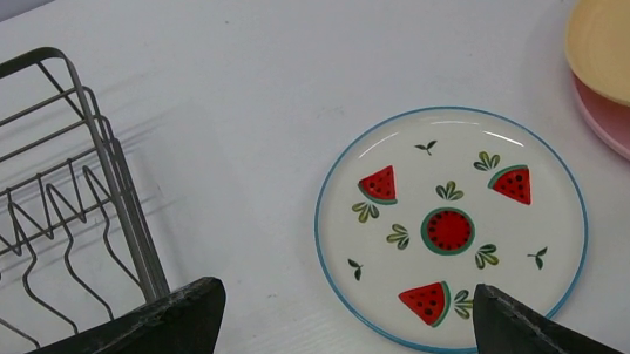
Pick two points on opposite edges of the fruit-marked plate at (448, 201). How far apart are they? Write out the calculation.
True size ~ 20.9 cm
Edge pixels: (331, 283), (568, 170)
Size in pixels = sqrt((568 - 331)**2 + (283 - 170)**2) = 263 px
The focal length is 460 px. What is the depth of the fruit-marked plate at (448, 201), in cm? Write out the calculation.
Depth = focal length * true size / size in pixels = 460 * 20.9 / 263 = 36.6 cm
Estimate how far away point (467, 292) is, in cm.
34.9
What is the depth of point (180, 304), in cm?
11.9
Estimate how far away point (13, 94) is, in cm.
48.4
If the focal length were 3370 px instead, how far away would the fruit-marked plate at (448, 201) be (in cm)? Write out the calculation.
Depth = focal length * true size / size in pixels = 3370 * 20.9 / 263 = 267.8 cm
